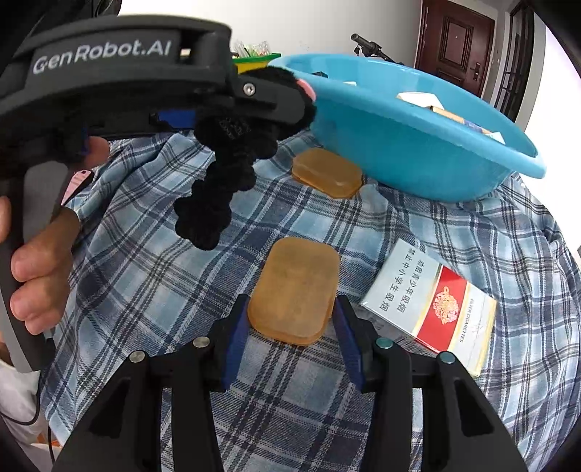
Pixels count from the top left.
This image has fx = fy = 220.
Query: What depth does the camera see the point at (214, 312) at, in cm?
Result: Maybe 12.7 cm.
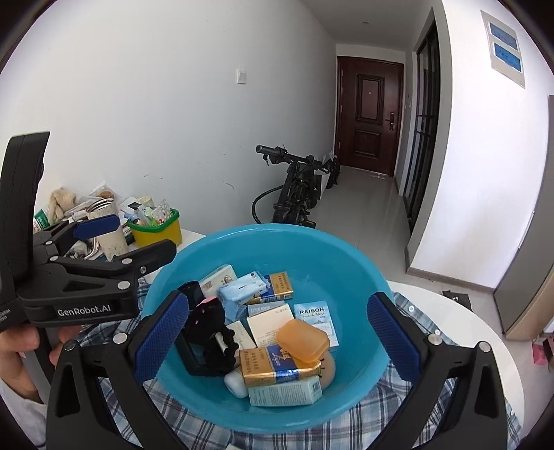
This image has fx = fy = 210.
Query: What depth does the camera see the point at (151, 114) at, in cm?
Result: Maybe 65.2 cm.
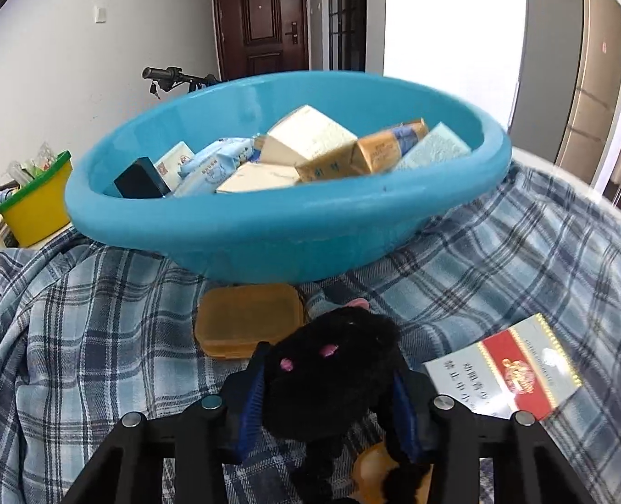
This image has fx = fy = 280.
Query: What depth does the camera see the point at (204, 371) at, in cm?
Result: Maybe 14.1 cm.
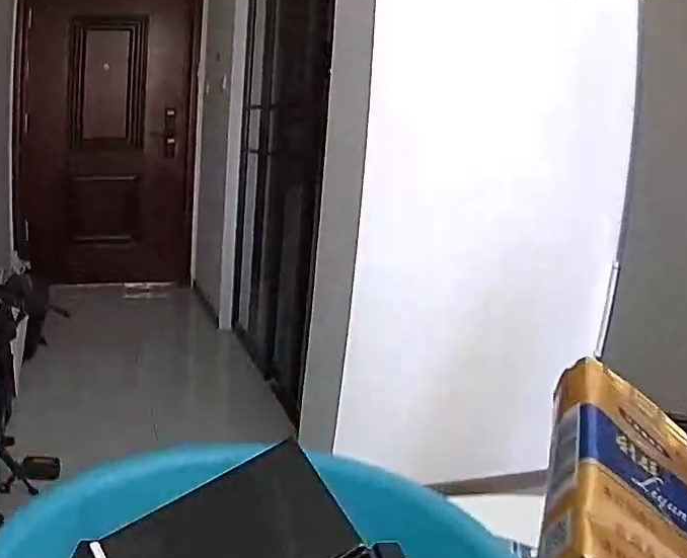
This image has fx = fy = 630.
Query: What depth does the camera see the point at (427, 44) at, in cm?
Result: Maybe 158.9 cm.
